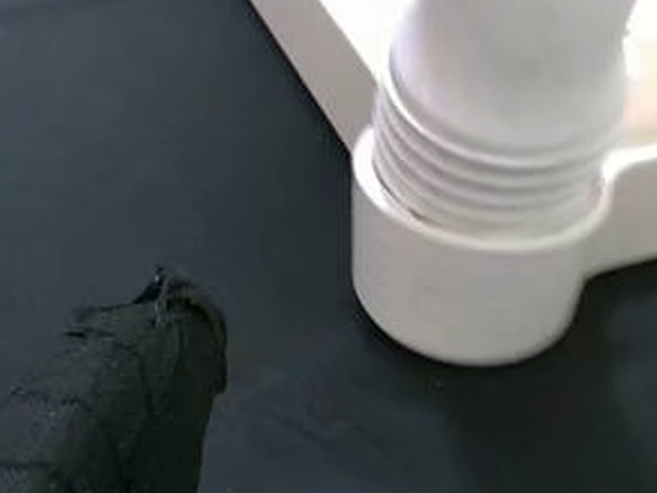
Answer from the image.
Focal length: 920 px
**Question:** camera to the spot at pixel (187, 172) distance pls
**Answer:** 272 millimeters

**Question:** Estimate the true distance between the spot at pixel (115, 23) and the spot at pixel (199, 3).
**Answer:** 34 millimeters

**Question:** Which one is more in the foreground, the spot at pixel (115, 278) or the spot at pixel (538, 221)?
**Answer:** the spot at pixel (538, 221)

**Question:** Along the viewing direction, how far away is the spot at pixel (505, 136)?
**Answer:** 165 millimeters

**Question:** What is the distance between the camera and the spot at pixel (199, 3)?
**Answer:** 357 millimeters

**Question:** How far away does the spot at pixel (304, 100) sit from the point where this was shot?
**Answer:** 304 millimeters

